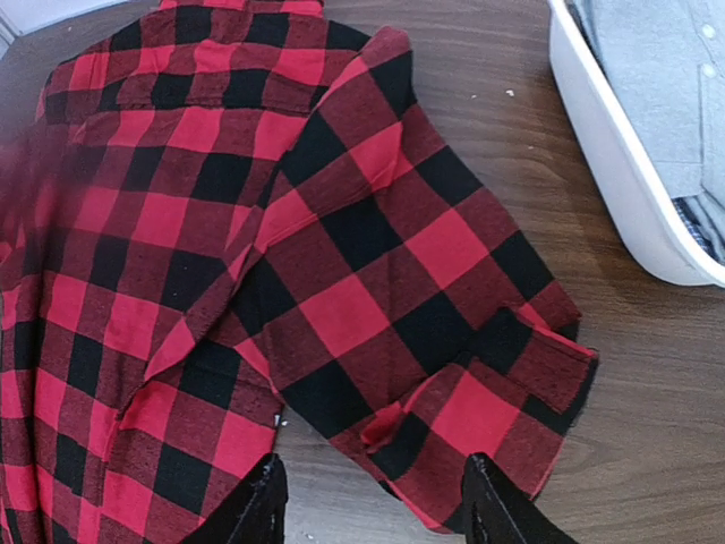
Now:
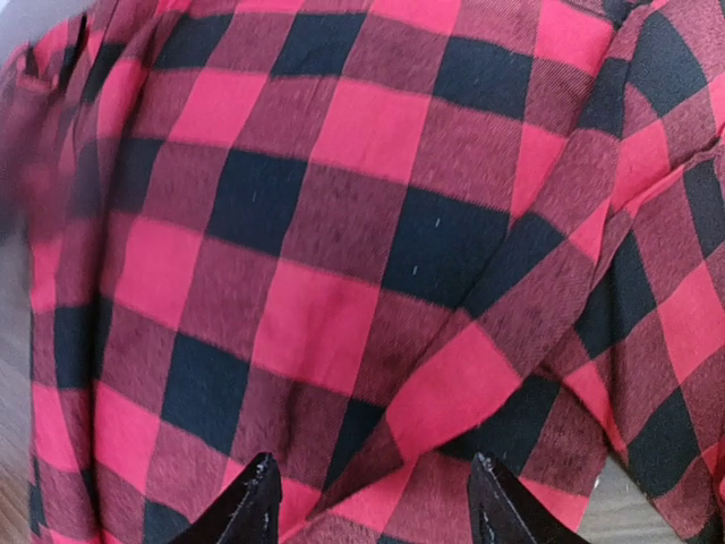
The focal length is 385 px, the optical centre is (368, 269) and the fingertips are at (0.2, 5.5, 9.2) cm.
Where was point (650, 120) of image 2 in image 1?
[287, 191]
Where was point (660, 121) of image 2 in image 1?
[295, 190]
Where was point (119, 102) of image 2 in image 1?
[47, 206]
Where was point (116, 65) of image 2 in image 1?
[44, 183]
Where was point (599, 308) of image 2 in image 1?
[250, 307]
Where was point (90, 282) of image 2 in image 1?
[33, 310]
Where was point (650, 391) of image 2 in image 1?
[300, 359]
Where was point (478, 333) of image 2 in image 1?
[183, 321]
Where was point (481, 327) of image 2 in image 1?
[184, 318]
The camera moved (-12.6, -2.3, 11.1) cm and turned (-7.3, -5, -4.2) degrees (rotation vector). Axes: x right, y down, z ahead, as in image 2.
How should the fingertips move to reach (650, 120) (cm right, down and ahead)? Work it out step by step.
Match in image 1: (287, 191)
Lens distortion: too large to triangulate
Depth ~ 10.6 cm
Right of the camera ~ 10.3 cm
Down from the camera ~ -5.4 cm
From the fingertips = (right, down, depth) - fingertips = (10.3, -5.4, 10.6) - (0.2, 5.5, 9.2) = (10.1, -10.9, 1.4) cm
If I closed now, would that point be between the fingertips? no
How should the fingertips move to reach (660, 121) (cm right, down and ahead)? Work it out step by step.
Match in image 1: (295, 190)
Lens distortion: too large to triangulate
Depth ~ 10.6 cm
Right of the camera ~ 10.8 cm
Down from the camera ~ -5.5 cm
From the fingertips = (right, down, depth) - fingertips = (10.8, -5.5, 10.6) - (0.2, 5.5, 9.2) = (10.6, -11.0, 1.4) cm
If I closed now, would that point be between the fingertips? no
